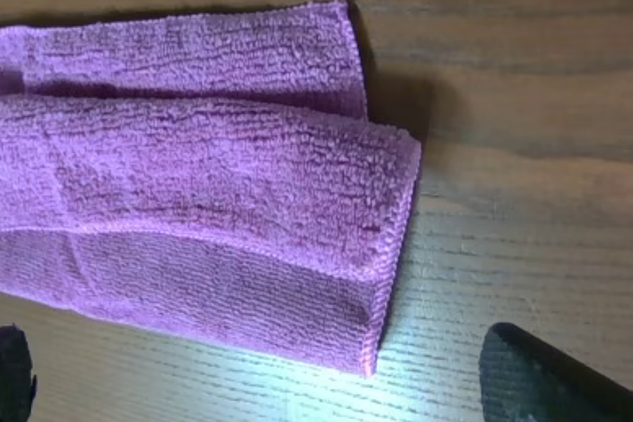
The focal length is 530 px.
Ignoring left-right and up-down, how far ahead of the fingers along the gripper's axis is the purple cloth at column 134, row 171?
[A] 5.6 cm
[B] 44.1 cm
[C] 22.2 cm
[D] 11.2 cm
[D] 11.2 cm
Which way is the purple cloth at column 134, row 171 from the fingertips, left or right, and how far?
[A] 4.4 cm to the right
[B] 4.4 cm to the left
[B] 4.4 cm to the left
